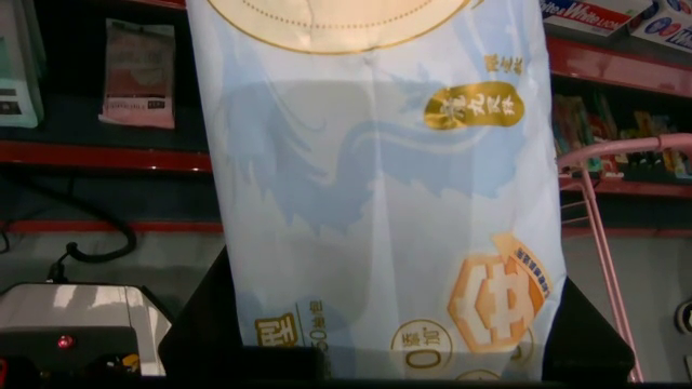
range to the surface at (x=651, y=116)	1105 mm
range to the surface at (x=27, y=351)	783 mm
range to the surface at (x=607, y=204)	1452 mm
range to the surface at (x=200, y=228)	1045 mm
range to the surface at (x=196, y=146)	672 mm
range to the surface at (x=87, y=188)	954 mm
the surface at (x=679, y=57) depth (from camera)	480 mm
